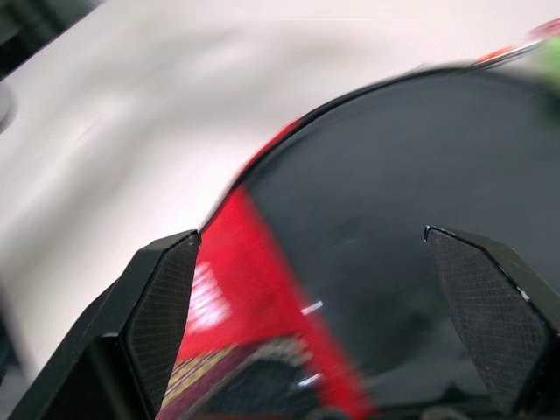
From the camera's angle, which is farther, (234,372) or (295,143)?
(295,143)

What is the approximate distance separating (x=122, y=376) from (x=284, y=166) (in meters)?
0.158

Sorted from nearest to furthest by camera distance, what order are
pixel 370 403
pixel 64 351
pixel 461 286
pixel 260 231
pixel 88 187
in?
pixel 64 351 < pixel 461 286 < pixel 370 403 < pixel 260 231 < pixel 88 187

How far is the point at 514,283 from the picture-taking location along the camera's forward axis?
6.7cm

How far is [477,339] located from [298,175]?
134 mm

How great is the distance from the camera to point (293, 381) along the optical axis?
14.0 cm

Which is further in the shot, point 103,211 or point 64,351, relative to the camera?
point 103,211

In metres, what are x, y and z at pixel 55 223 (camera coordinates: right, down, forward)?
(-0.166, 0.011, 0.259)

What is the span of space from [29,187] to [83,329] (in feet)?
0.990

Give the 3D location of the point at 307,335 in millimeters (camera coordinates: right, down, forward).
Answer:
(14, 54, 148)

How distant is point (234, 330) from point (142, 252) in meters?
0.093

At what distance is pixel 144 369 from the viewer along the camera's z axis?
0.212 feet

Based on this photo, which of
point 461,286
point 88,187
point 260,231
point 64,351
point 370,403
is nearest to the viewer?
point 64,351

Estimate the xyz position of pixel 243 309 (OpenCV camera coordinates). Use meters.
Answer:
(-0.015, 0.047, 0.164)

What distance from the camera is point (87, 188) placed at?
0.890 ft

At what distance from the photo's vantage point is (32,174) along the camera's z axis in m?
0.308

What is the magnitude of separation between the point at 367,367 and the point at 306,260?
0.056 m

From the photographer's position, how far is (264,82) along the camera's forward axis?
0.269 metres

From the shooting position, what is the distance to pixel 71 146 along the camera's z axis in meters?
0.315

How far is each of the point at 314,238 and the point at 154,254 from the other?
10.7cm

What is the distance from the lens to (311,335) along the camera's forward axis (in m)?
0.147

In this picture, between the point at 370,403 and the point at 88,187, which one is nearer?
the point at 370,403

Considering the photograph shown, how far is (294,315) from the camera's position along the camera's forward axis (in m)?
0.155
